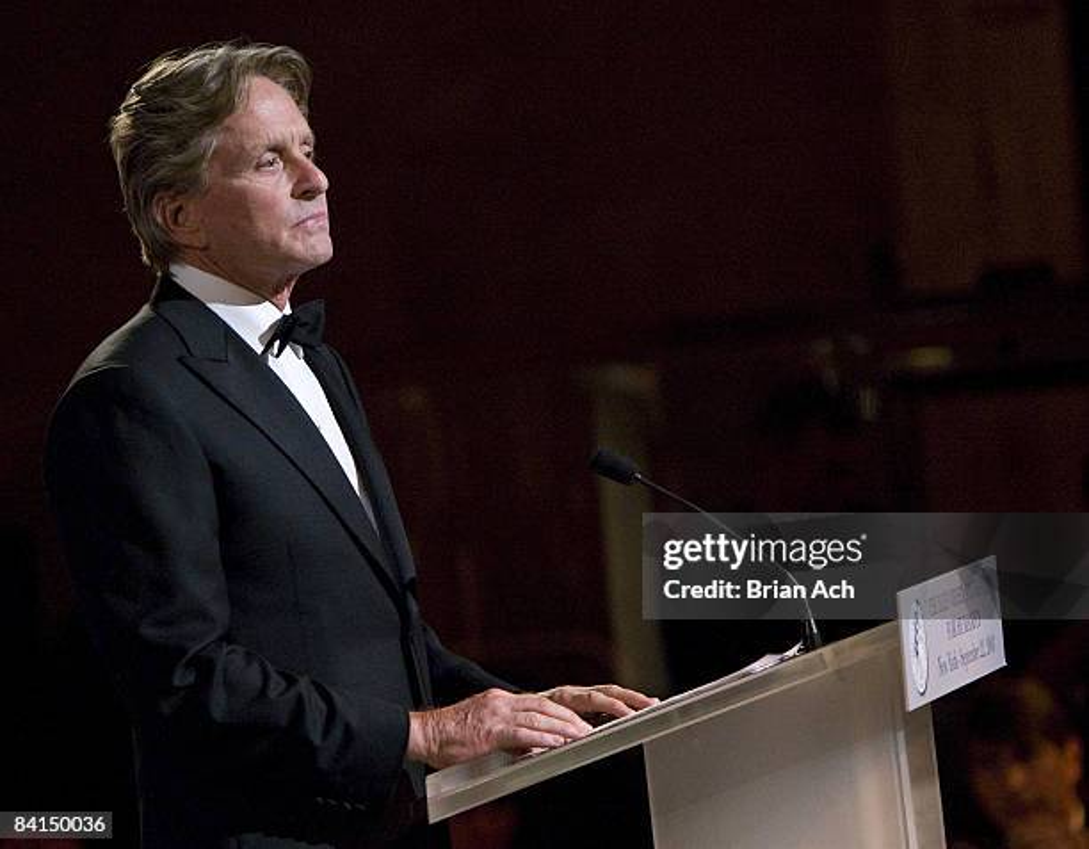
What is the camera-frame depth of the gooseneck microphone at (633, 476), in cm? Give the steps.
Opposite edges: (599, 449), (823, 640)
True size across the line of sight ~ 27.9 cm
Size in the image = sqrt((823 - 599)**2 + (640 - 449)**2) = 294 px
Focal length ~ 9020 px
Distance = focal length * true size / size in the image = 9020 * 27.9 / 294 = 856.0 cm
